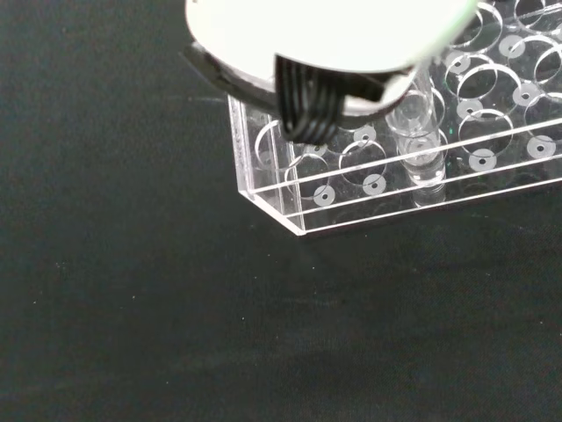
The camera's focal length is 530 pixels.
(1) Measure point (372, 252) to the test tube at (419, 141), straight line. (Unit: centimeters)
Solution: 5.5 centimeters
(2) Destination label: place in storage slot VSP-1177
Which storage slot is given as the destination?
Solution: The destination is storage slot VSP-1177.
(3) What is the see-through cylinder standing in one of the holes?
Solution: A clear test tube
(4) Check whether the distance from the camera to point (227, 403) exceeds 20 centimeters.
Solution: yes
(5) distance from camera to the test tube at (419, 141) (centimeters)?
Solution: 24.6 centimeters
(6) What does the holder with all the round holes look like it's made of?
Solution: It seems to be made of clear plastic, probably acrylic.
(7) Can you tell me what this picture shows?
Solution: A transparent rack with a clear test tube in it sits on a dark surface, with a white and black gripper part blocking some of the view from above.
